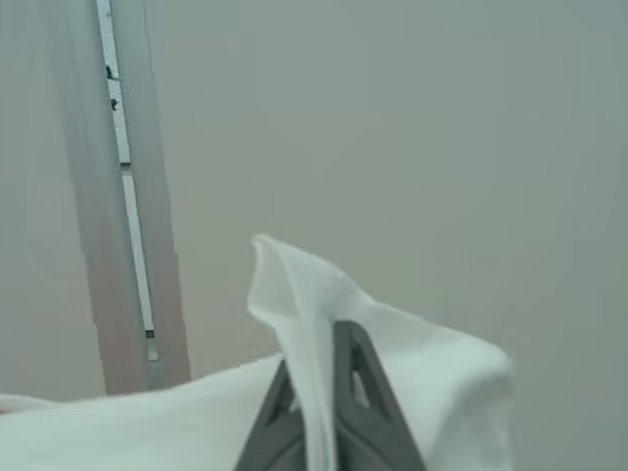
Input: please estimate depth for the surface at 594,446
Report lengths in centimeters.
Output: 46.1 cm
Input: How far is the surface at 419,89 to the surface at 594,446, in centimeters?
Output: 34.0 cm
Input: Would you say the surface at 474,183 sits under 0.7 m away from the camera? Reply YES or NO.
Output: YES
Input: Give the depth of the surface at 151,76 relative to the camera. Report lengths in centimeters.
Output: 47.2 cm
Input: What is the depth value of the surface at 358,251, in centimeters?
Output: 47.3 cm
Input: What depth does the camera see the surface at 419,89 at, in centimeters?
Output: 46.9 cm
